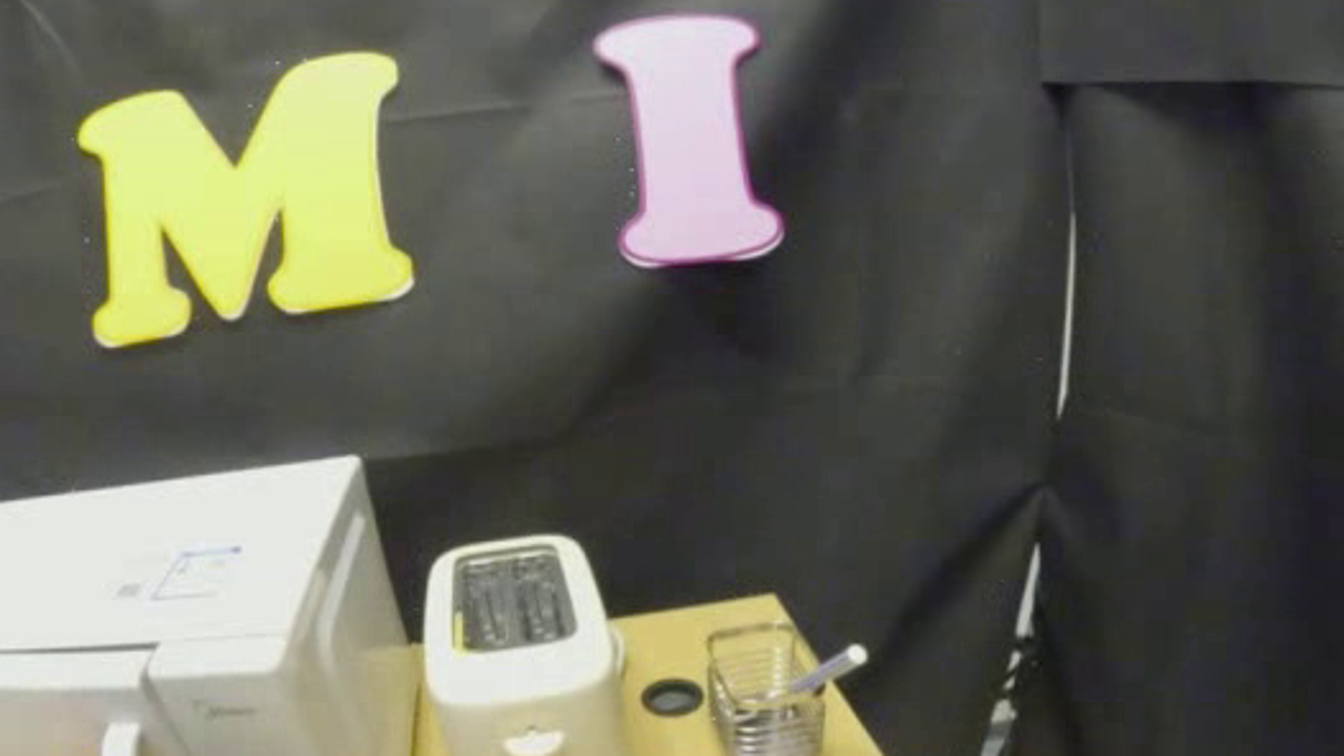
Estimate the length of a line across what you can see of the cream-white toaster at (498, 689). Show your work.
Actual size: about 12.3 cm
Opposite edges: (427, 693), (621, 683)
Size in pixels = sqrt((621 - 427)^2 + (693 - 683)^2) = 194 px
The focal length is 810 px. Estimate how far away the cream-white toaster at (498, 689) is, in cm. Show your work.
Depth = focal length * actual size / size in pixels = 810 * 12.3 / 194 = 51.4 cm
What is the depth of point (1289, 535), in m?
0.590
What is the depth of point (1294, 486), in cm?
57.8
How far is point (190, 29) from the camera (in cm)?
61.1
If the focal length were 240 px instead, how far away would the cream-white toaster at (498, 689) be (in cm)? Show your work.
Depth = focal length * actual size / size in pixels = 240 * 12.3 / 194 = 15.2 cm
